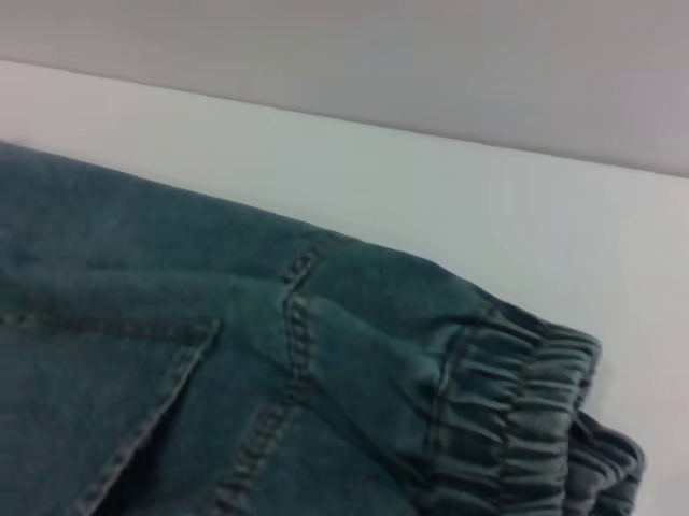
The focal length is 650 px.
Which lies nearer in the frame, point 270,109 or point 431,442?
point 431,442

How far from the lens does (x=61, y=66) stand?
0.450 metres

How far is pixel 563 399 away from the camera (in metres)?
0.215

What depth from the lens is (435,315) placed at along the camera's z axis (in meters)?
0.251

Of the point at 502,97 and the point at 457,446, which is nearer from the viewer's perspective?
the point at 457,446

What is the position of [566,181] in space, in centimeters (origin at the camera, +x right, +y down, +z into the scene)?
(10.9, -4.0, 33.2)

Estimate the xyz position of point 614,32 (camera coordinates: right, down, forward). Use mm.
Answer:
(112, -97, 281)

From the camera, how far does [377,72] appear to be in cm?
34.7

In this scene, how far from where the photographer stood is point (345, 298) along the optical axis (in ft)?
0.875

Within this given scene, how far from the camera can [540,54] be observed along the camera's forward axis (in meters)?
0.302

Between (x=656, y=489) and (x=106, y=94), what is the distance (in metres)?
0.382

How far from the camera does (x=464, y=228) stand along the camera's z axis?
322mm

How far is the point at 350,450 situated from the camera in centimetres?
23.5

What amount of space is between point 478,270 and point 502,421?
10.1cm

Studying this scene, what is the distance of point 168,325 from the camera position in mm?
280

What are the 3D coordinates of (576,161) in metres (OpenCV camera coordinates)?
(0.116, -0.051, 0.340)

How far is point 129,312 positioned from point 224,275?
44 mm

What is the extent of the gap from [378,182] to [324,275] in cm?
9.1

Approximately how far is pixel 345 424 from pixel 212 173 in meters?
0.186

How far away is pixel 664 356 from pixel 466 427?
102mm

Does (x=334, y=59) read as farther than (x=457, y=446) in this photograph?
Yes
